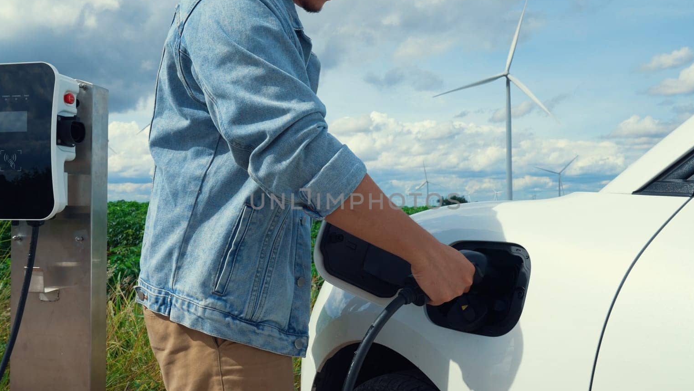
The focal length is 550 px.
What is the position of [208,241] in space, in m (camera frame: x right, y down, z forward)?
(-0.32, 0.11, 1.29)

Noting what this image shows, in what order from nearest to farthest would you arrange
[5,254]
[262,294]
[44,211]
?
1. [262,294]
2. [44,211]
3. [5,254]

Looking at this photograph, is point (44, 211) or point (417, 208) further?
point (417, 208)

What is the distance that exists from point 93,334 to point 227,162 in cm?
135

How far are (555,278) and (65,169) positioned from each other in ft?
6.32

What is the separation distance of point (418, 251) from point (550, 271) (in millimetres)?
277

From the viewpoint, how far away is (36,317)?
90.5 inches

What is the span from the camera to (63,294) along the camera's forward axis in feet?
7.38

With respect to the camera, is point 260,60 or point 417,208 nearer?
point 260,60

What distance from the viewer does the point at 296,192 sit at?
1105mm

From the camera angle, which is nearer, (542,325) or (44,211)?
(542,325)

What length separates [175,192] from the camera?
1355mm

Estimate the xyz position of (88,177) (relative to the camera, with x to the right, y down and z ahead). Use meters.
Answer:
(-1.02, -0.07, 2.20)

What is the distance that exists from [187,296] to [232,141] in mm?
424

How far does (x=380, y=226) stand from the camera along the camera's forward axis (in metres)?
1.12

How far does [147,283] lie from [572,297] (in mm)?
1012

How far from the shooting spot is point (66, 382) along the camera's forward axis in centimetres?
227

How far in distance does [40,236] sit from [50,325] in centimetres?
37

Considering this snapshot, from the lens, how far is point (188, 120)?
1332 millimetres

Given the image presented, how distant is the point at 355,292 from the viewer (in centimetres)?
138

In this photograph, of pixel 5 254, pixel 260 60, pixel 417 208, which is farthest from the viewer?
pixel 417 208

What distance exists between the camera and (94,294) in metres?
2.22

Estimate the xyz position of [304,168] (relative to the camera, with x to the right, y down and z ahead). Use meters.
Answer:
(-0.08, -0.05, 1.08)
